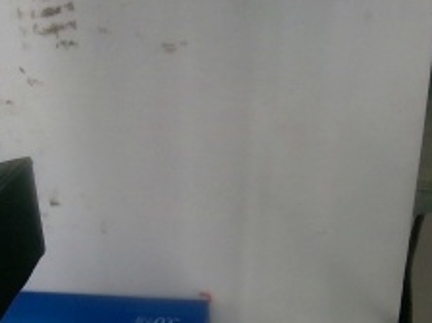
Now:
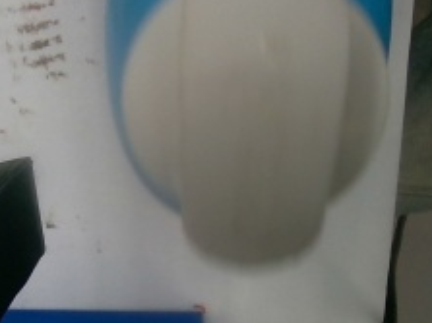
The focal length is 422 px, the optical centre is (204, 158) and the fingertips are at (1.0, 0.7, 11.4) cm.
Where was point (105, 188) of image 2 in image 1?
[112, 165]
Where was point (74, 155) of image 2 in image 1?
[82, 130]
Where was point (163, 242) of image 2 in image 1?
[170, 225]
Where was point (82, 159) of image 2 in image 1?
[89, 134]
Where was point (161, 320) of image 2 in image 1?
[165, 306]
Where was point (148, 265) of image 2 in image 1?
[154, 249]
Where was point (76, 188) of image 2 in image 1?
[82, 165]
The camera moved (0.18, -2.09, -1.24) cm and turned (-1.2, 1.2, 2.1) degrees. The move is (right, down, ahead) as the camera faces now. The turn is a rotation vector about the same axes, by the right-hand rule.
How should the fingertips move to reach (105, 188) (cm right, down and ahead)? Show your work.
Same point in image 1: (112, 165)
Lens distortion: small
With the camera's turn undone = (112, 165) rotated by (1.2, -1.2, -2.1) degrees = (103, 160)
Shift in y = 160 - 188 = -28 px
Pixels from centre = 160 - 158 = 2 px
Depth = (focal length * move down - pixels from centre * move ahead) / shift = (422 * (-2.09) - 2 * (-1.24)) / (-28) = (-881.98 - (-2.48)) / (-28) = -879.5 / (-28) = 31.4 cm
Right of the camera = (x - centre x) * depth / focal length = (105 - 204) * 31.4 / 422 = -7.4 cm
Down from the camera = (y - centre y) * depth / focal length = (188 - 158) * 31.4 / 422 = 2.2 cm
From the fingertips = (right, down, depth) - fingertips = (-7.4, 2.2, 31.4) - (1.0, 0.7, 11.4) = (-8.4, 1.5, 20.0) cm
Would closing now pinch that exact spot? no
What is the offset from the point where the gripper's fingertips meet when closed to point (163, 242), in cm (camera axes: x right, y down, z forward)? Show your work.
Same point in image 1: (170, 225)
Lens distortion: small
With the camera's turn undone = (170, 225) rotated by (1.2, -1.2, -2.1) degrees = (164, 217)
Shift in y = 217 - 242 = -25 px
Pixels from centre = 217 - 158 = 59 px
Depth = (focal length * move down - pixels from centre * move ahead) / shift = (422 * (-2.09) - 59 * (-1.24)) / (-25) = (-881.98 - (-73.16)) / (-25) = -808.82 / (-25) = 32.4 cm
Right of the camera = (x - centre x) * depth / focal length = (163 - 204) * 32.4 / 422 = -3.1 cm
Down from the camera = (y - centre y) * depth / focal length = (242 - 158) * 32.4 / 422 = 6.4 cm
From the fingertips = (right, down, depth) - fingertips = (-3.1, 6.4, 32.4) - (1.0, 0.7, 11.4) = (-4.1, 5.7, 21.0) cm
Would closing now pinch that exact spot? no
